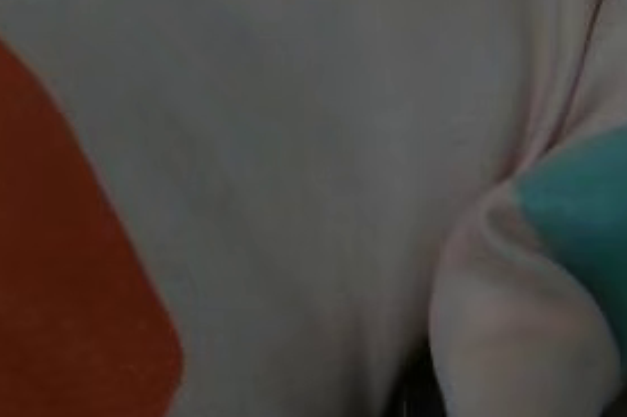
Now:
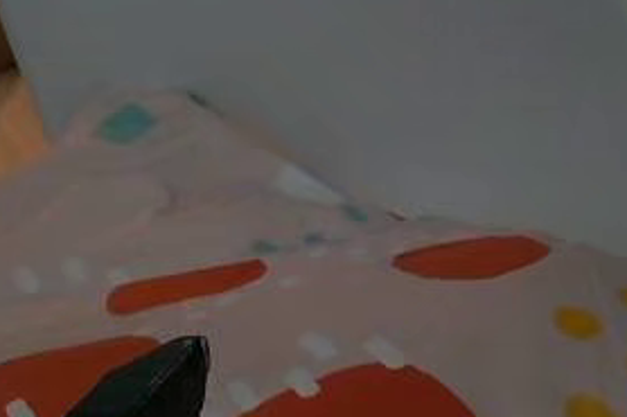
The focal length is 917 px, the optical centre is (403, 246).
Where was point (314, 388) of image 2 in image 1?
moved
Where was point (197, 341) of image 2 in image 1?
on the gripper
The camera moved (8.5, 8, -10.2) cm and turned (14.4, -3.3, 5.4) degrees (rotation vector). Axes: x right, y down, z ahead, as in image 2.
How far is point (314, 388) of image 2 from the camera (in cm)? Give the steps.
In image 1: it moved, so can't triangulate
Depth by eye: about 24.1 cm
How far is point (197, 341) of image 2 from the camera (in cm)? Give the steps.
In image 1: it moves with the camera, so can't triangulate
Depth by eye: about 11.0 cm
